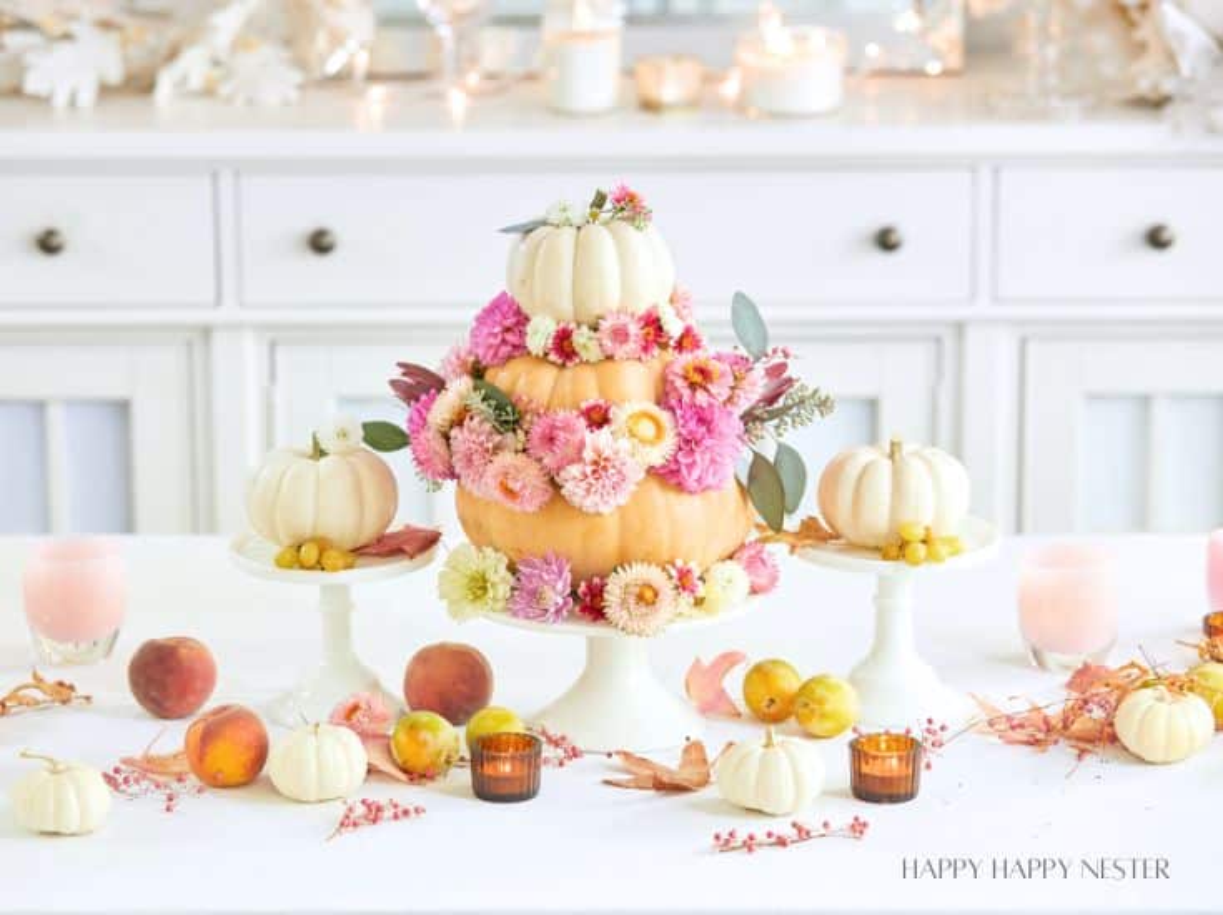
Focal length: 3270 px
The range from the camera to the pink mercury glass candle holder located at (75, 599) is 2.8 m.
The range from the camera to the peach fruit located at (172, 676) is 2.6 m.
The range from the camera to the white cake stand located at (621, 689) is 2.6 m.
The range from the camera to the pink berry sprig located at (787, 837) is 2.4 m.
The range from the camera to the white mini pumpkin located at (589, 270) is 2.5 m.
The range from the camera to pixel (287, 707) is 2.7 m.
Of pixel (994, 601) and pixel (693, 598), the more remote from the camera is pixel (994, 601).
